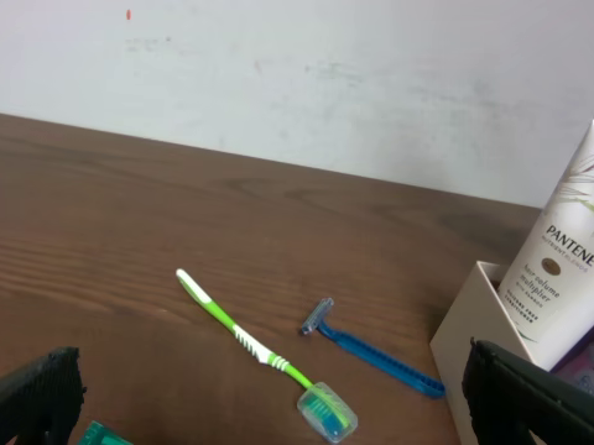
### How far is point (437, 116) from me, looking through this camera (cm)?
That's 59.1 centimeters.

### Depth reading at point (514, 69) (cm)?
Approximately 56.0 centimeters.

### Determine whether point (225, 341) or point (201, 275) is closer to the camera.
Should be point (225, 341).

